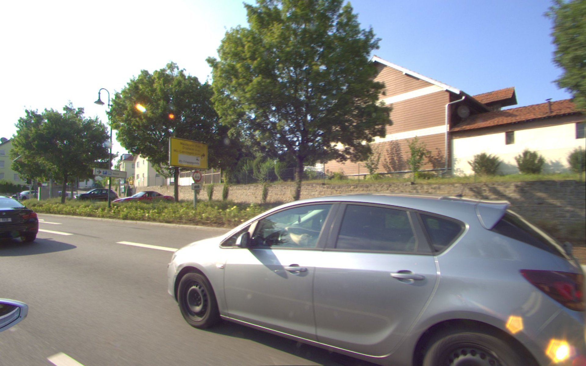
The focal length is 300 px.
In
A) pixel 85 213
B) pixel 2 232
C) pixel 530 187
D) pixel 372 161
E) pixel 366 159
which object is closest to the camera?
pixel 2 232

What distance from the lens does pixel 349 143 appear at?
11.8m

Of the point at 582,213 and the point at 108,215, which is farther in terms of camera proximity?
the point at 108,215

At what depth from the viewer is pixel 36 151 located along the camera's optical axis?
23.0 metres

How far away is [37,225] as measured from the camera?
8500 mm

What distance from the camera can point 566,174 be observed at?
14.2 m

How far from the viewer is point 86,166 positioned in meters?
22.4

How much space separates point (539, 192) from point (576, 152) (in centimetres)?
367

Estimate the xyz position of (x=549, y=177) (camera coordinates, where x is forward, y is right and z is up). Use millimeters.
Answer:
(13901, 11885, 514)

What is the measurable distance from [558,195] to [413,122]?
377 inches

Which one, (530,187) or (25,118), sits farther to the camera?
(25,118)

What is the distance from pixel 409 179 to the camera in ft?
59.7

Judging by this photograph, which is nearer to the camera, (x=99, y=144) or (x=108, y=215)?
(x=108, y=215)

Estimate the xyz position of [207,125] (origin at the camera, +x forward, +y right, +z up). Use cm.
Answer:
(1587, -453, 322)

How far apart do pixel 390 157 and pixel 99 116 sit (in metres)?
24.2

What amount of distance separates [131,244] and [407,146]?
57.1ft

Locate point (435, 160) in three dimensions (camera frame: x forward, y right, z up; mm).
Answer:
(18703, 8889, 1702)

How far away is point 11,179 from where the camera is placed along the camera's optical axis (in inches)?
2409

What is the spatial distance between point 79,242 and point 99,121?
20.7 meters

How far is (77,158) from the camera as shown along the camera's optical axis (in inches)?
847

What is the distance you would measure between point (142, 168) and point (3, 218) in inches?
2602

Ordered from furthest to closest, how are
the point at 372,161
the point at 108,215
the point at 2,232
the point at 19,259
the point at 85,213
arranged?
the point at 372,161, the point at 85,213, the point at 108,215, the point at 2,232, the point at 19,259

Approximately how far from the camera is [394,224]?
2331 millimetres
